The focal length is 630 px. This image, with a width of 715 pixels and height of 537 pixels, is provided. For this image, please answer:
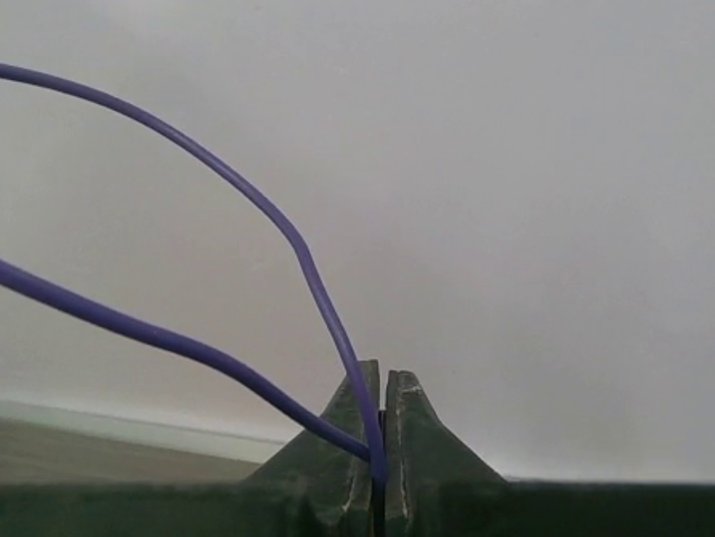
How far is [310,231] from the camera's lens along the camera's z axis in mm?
475

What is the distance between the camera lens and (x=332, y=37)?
0.386 meters

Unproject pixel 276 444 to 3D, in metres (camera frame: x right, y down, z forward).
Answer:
(-0.083, 0.181, 0.639)

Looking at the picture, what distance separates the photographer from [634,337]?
0.454m

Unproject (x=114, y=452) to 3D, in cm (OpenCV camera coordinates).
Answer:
(-24.7, 18.8, 64.1)

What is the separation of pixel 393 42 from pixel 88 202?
0.934 feet

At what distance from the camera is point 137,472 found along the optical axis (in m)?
0.618

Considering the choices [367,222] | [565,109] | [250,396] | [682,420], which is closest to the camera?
[565,109]

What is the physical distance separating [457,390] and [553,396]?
0.081 metres

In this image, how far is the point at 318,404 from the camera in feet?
1.952

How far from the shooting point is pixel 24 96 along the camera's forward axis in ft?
1.549

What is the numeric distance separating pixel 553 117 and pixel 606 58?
1.72 inches

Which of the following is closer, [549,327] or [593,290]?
[593,290]

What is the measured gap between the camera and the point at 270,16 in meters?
0.390

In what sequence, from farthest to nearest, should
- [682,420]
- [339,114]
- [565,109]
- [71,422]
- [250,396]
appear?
[71,422] → [250,396] → [682,420] → [339,114] → [565,109]

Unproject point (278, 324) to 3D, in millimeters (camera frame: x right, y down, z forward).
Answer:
(-67, 49, 542)

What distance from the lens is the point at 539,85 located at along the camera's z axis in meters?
0.369

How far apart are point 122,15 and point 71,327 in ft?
1.062

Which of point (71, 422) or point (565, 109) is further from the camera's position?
point (71, 422)

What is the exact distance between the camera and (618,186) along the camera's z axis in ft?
1.284

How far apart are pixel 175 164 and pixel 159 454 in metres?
0.316

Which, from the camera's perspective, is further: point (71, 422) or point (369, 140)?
point (71, 422)

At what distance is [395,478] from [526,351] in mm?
430
